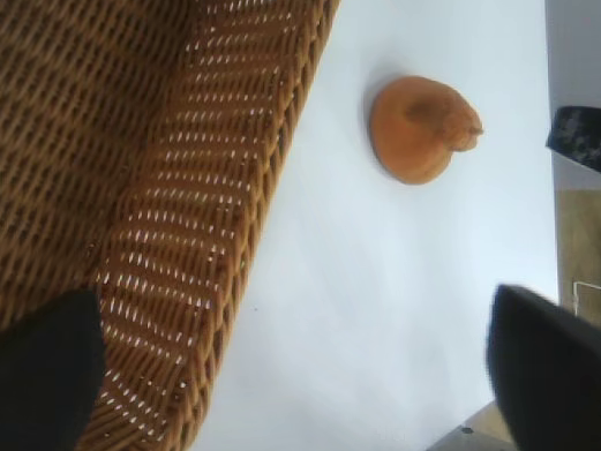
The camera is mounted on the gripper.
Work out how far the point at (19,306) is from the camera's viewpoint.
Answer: 27 centimetres.
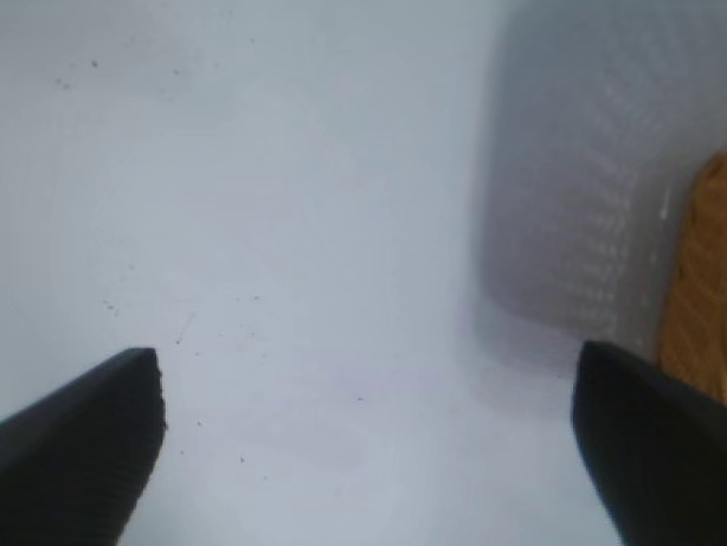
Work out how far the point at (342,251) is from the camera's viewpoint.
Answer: 27 centimetres.
